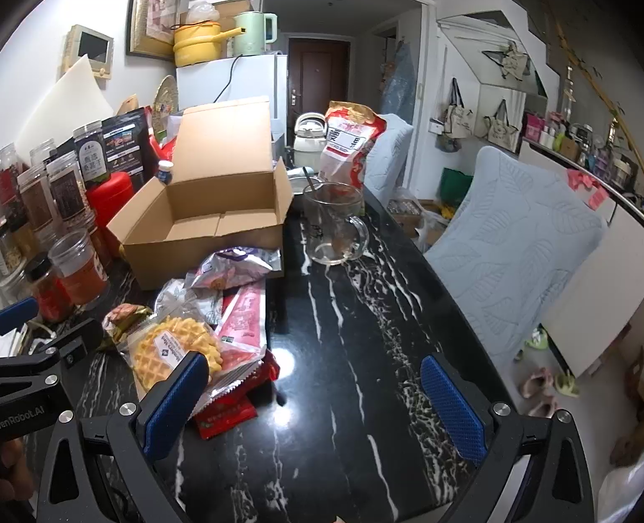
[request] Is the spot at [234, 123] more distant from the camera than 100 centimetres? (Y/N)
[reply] N
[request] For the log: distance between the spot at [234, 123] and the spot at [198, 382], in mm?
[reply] 593 millimetres
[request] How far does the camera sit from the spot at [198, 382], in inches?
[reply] 3.7 inches
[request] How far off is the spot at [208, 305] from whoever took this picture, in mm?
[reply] 277 millimetres
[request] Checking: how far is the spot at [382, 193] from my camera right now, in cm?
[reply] 76.0 centimetres
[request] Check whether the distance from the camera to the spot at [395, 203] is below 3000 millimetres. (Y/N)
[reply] Y
